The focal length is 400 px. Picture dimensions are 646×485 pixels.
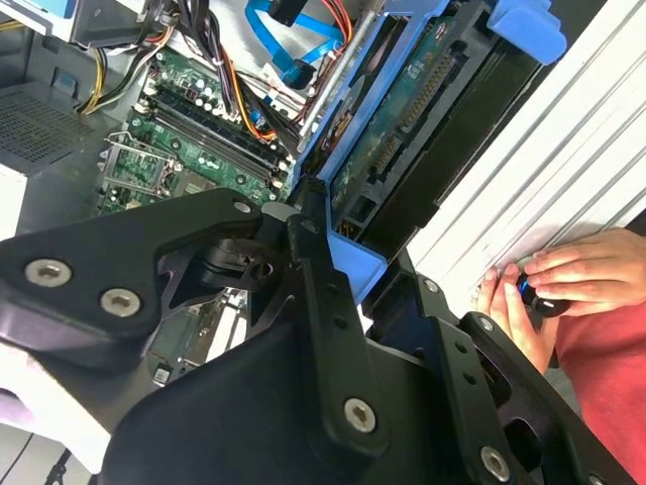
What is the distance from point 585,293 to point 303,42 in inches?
15.60

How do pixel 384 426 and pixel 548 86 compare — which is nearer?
pixel 384 426

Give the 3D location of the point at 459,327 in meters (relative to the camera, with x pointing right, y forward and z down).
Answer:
(0.040, 0.116, 0.025)

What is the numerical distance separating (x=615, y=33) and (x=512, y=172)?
0.152 meters

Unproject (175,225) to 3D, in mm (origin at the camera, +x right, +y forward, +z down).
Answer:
(-32, 88, -3)

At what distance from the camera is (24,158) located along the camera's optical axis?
11.79 inches

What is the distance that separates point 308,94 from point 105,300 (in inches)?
11.73

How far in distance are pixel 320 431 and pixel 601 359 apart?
74.0cm

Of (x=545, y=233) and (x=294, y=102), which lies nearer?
(x=294, y=102)

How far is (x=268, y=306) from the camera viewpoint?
0.357 feet

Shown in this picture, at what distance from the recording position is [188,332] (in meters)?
0.448

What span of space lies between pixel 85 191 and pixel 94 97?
0.321ft

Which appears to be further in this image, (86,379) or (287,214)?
(287,214)

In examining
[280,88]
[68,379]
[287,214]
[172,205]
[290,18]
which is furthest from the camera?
[280,88]

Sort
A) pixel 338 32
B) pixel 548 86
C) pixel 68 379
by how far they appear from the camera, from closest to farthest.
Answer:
pixel 68 379 → pixel 338 32 → pixel 548 86

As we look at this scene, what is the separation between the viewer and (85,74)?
39.1 cm

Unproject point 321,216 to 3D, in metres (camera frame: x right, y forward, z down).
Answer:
(0.000, 0.126, -0.007)

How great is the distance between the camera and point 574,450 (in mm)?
82

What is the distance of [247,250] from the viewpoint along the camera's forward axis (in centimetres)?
10.9

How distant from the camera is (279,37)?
14.99 inches

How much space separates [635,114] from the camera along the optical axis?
40.9 centimetres

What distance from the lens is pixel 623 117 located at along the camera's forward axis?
0.410 m

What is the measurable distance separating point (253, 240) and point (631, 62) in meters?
0.454
